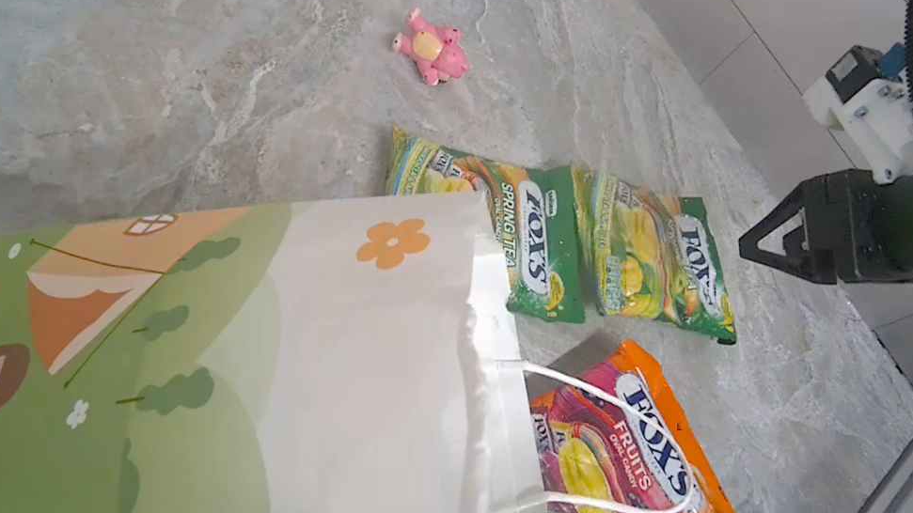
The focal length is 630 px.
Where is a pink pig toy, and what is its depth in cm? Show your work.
Location: (433, 45)
Edges: (407, 20), (461, 76)
Span in the image = sqrt((461 - 407)^2 + (76 - 20)^2) = 78 px
Physical span: about 6.5 cm
Distance = focal length * physical span / span in the image = 630 * 6.5 / 78 = 52.5 cm
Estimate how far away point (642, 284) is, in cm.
51.6
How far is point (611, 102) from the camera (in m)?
0.63
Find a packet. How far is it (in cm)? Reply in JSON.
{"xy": [527, 194], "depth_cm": 52.7}
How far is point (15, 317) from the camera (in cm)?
21.8
